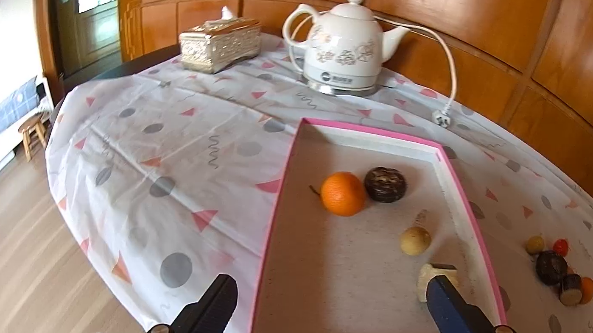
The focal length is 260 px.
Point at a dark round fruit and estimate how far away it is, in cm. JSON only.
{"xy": [385, 184], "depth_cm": 25.2}
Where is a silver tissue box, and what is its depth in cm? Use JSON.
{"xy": [219, 45], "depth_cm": 43.0}
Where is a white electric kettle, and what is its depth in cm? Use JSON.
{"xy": [346, 45], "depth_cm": 37.9}
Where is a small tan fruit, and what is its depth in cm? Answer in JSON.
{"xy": [415, 240], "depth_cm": 21.2}
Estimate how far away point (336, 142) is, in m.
0.324
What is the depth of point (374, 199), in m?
0.261
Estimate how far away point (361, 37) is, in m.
0.374
